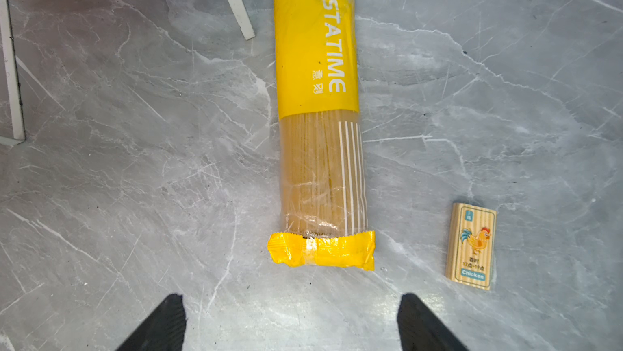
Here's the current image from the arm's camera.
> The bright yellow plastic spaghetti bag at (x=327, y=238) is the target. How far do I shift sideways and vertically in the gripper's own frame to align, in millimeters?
27 millimeters right, then 66 millimeters down
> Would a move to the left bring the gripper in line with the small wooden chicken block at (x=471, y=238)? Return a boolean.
false
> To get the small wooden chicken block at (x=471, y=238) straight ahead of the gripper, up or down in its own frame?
down
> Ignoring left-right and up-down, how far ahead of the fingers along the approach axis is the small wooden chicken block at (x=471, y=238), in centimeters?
around 10.8 centimeters
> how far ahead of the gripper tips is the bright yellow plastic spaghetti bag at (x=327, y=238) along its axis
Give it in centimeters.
around 10.2 centimeters
